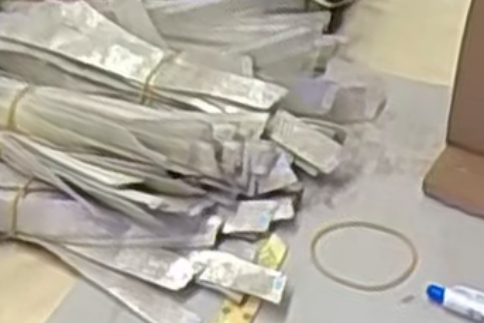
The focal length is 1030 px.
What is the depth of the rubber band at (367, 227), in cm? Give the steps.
Endpoints: (309, 242), (416, 269)
Real span ≈ 5.5 cm
Span in pixels = √((416 - 309)² + (269 - 242)²) = 110 px
Distance from the camera = focal length · real span / span in pixels = 1030 · 5.5 / 110 = 51.5 cm
